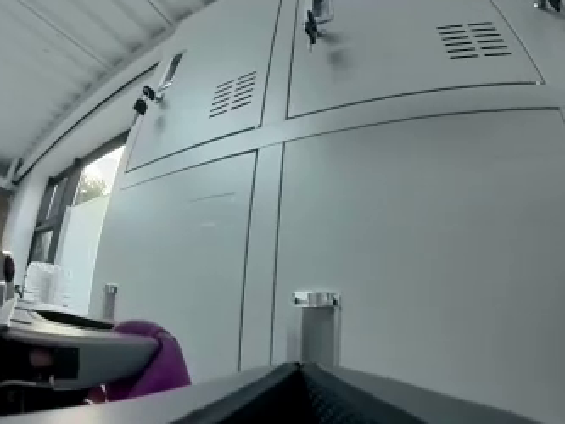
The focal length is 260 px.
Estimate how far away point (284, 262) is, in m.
0.21
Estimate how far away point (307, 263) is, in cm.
20.5
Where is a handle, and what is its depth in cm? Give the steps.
Position in the image: (314, 329)
Edges: (291, 327), (339, 329)
Apparent span = sqrt((339 - 291)^2 + (329 - 327)^2) = 48 px
Physical span ≈ 3.7 cm
Depth = focal length * physical span / apparent span = 260 * 3.7 / 48 = 20.0 cm
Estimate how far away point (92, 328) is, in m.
0.15
